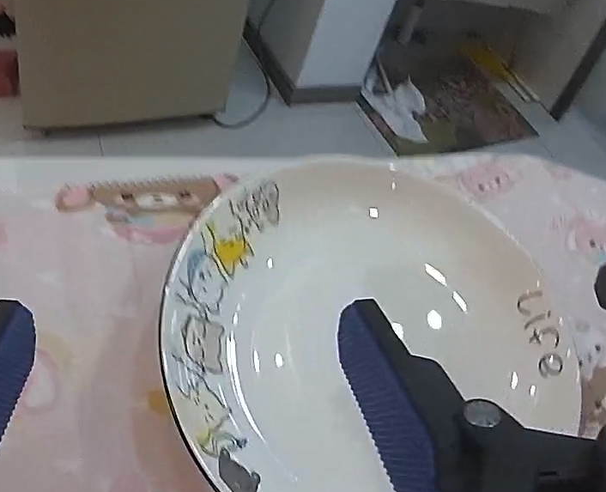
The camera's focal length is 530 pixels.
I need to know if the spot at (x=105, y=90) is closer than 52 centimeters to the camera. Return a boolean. false
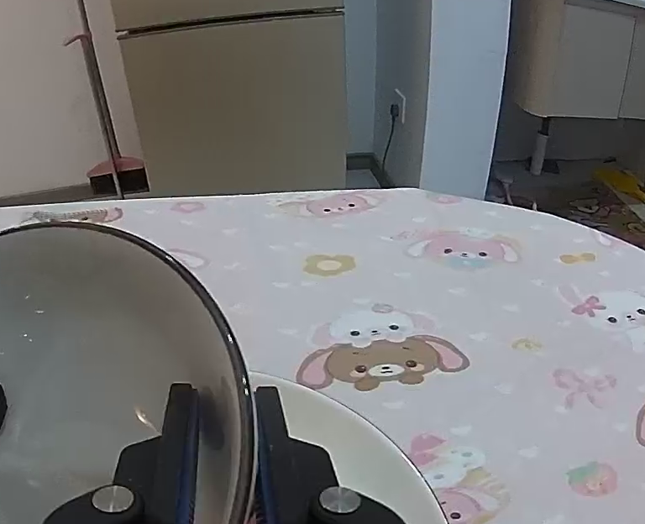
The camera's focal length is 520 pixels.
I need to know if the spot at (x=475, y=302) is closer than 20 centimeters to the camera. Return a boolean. false
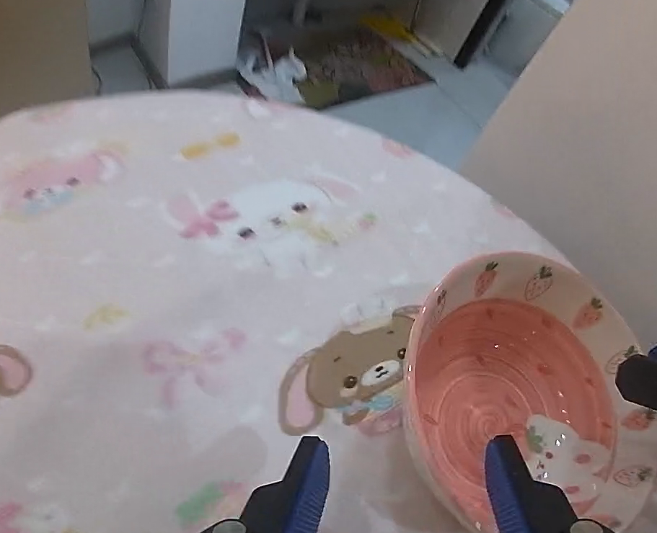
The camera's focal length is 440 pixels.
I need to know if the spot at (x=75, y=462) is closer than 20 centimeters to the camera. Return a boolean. true
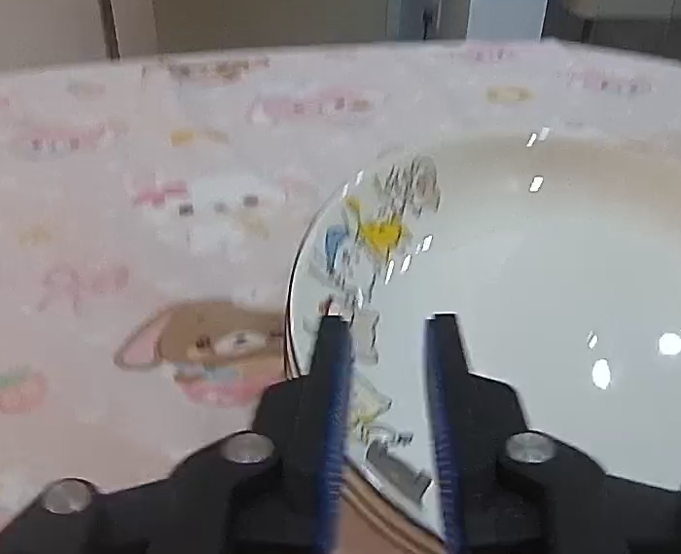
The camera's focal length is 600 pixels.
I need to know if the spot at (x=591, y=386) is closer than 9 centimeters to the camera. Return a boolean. false
